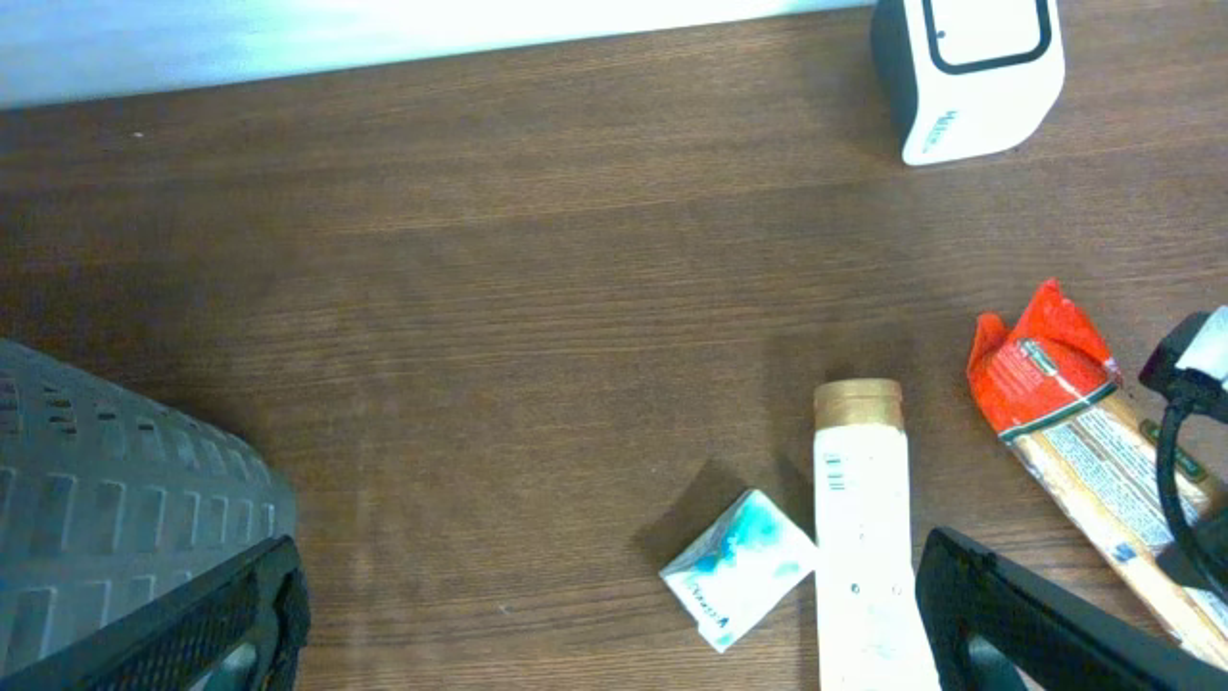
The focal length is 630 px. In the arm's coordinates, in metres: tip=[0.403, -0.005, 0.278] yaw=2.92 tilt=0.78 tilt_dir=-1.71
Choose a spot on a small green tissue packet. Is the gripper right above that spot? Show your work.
Small green tissue packet: pixel (749, 559)
Going straight down, the gripper lands at: (649, 556)
Gap right in the picture ≈ 0.053 m
Gap up in the picture ≈ 0.000 m
Picture right, in the arm's axes = (cos(yaw), sin(yaw)) = (cos(2.92), sin(2.92)) = (-0.976, 0.220)
Picture up, in the arm's axes = (-sin(yaw), cos(yaw)) = (-0.220, -0.976)
Move = gap right * picture right + gap up * picture up = 0.053 * (-0.976, 0.220) + 0.000 * (-0.220, -0.976) = (-0.052, 0.012) m
Goal = tip + move = (0.403, -0.005) + (-0.052, 0.012) = (0.351, 0.007) m
Distance to move = sqrt((-0.052)^2 + 0.012^2) = 0.053 m
Lined up (within 0.02 m)? 0.053 >= 0.02, so no
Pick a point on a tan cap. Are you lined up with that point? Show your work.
Tan cap: pixel (854, 402)
Going straight down, the gripper lands at: (649, 556)
Gap right in the picture ≈ 0.117 m
Gap up in the picture ≈ 0.085 m
Picture right, in the arm's axes = (cos(yaw), sin(yaw)) = (cos(2.92), sin(2.92)) = (-0.976, 0.220)
Picture up, in the arm's axes = (-sin(yaw), cos(yaw)) = (-0.220, -0.976)
Move = gap right * picture right + gap up * picture up = 0.117 * (-0.976, 0.220) + 0.085 * (-0.220, -0.976) = (-0.133, -0.057) m
Goal = tip + move = (0.403, -0.005) + (-0.133, -0.057) = (0.270, -0.062) m
Distance to move = sqrt((-0.133)^2 + (-0.057)^2) = 0.145 m
Lined up (within 0.02 m)? 0.145 >= 0.02, so no
